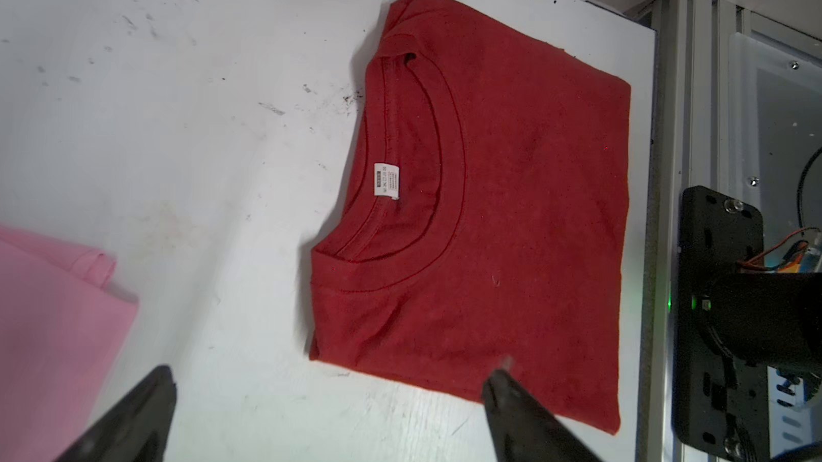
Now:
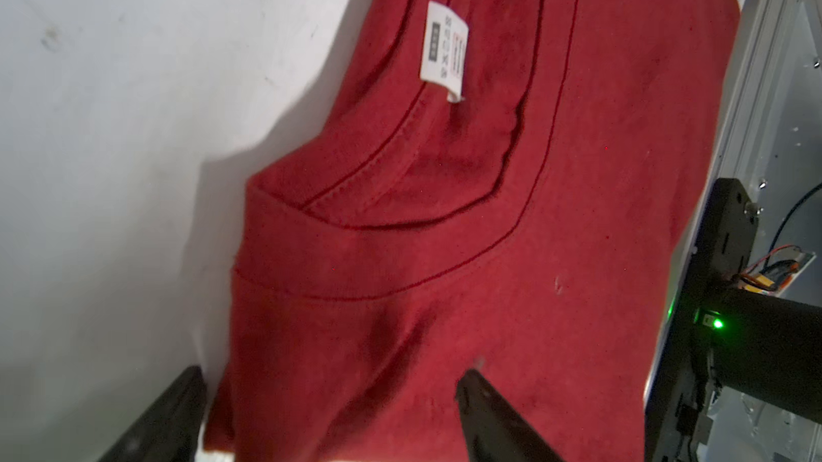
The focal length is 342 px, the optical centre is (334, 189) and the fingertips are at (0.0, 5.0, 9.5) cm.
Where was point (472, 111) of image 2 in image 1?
[405, 201]
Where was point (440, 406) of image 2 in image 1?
[419, 345]
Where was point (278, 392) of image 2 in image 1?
[334, 332]
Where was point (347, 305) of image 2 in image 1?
[358, 294]
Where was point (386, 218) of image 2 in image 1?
[371, 255]
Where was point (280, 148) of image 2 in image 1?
[324, 234]
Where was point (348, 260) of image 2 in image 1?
[355, 275]
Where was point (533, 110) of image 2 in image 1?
[445, 191]
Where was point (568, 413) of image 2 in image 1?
[531, 363]
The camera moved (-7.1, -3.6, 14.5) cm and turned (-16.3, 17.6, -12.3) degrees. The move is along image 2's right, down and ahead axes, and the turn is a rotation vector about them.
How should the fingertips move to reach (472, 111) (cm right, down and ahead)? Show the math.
Match in image 1: (405, 201)
Lens distortion: small
Without the rotation = (405, 201) rotated by (16.3, -17.6, 12.3) degrees = (306, 106)
Parallax in x = 306 - 472 = -166 px
Pixels from centre = 306 - 334 = -28 px
Depth = (focal length × move right - pixels from centre × move ahead) / parallax = (342 × (-7.1) - (-28) × 14.5) / (-166) = (-2428.2 - (-406)) / (-166) = -2022.2 / (-166) = 12.2 cm
Right of the camera ≈ 4.9 cm
Down from the camera ≈ -2.6 cm
Offset = (right, down, depth) - fingertips = (4.9, -2.6, 12.2) - (0.0, 5.0, 9.5) = (4.9, -7.6, 2.7) cm
Between the fingers? no
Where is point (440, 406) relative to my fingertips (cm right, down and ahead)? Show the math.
Match in image 1: (419, 345)
Lens distortion: small
Without the rotation = (419, 345) rotated by (16.3, -17.6, 12.3) degrees = (288, 239)
Parallax in y = 239 - 406 = -167 px
Pixels from centre = 239 - 189 = 50 px
Depth = (focal length × move down - pixels from centre × move ahead) / parallax = (342 × (-3.6) - 50 × 14.5) / (-167) = (-1231.2 - 725) / (-167) = -1956.2 / (-167) = 11.7 cm
Right of the camera ≈ 3.6 cm
Down from the camera ≈ 6.9 cm
Offset = (right, down, depth) - fingertips = (3.6, 6.9, 11.7) - (0.0, 5.0, 9.5) = (3.6, 1.9, 2.2) cm
Between the fingers? no
